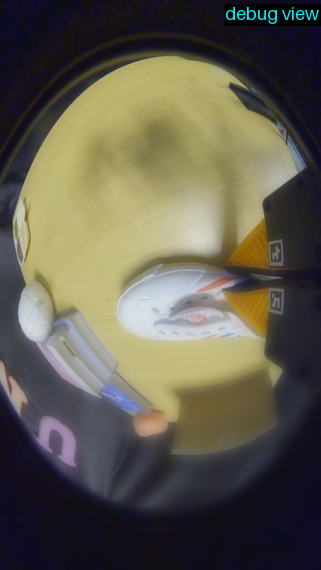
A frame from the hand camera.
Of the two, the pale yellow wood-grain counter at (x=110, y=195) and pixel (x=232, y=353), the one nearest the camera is the pale yellow wood-grain counter at (x=110, y=195).
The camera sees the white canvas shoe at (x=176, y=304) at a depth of six inches.
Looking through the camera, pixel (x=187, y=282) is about five inches away.
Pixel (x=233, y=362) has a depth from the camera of ten inches.
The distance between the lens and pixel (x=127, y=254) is seven inches.
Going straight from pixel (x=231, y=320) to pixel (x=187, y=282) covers three inches.
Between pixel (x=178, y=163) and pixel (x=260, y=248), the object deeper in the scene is pixel (x=178, y=163).
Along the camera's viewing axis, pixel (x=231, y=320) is six inches out.
